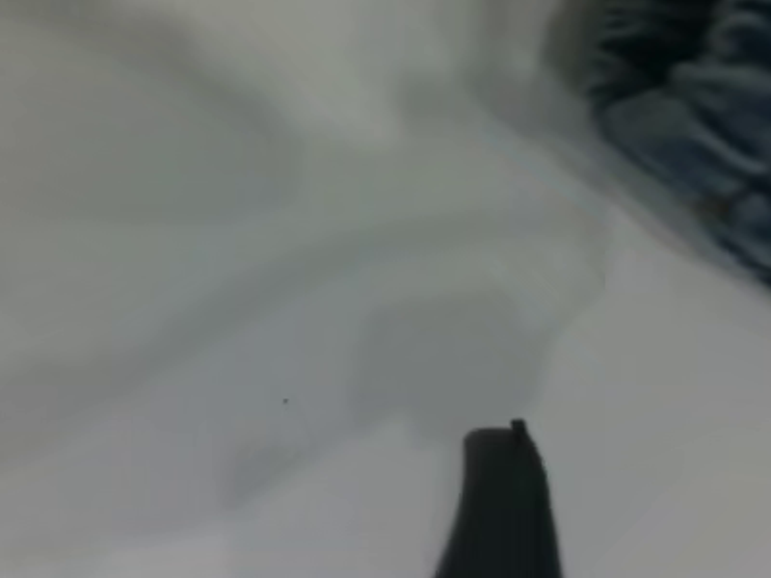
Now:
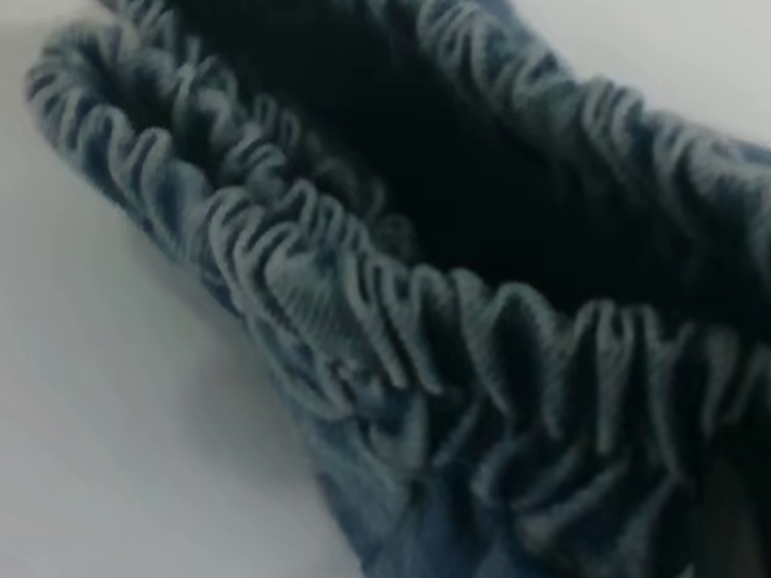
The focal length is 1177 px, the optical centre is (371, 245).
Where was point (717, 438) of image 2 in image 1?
moved
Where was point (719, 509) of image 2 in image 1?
on the gripper
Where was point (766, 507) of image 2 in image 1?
on the gripper
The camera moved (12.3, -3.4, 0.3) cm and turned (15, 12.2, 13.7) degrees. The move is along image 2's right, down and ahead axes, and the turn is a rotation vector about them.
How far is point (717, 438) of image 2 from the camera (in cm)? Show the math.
Same point in image 1: it moved, so can't triangulate
Estimated depth ~ 12.4 cm
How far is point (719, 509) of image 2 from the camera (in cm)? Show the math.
Same point in image 1: it moves with the camera, so can't triangulate
Estimated depth ~ 11.8 cm
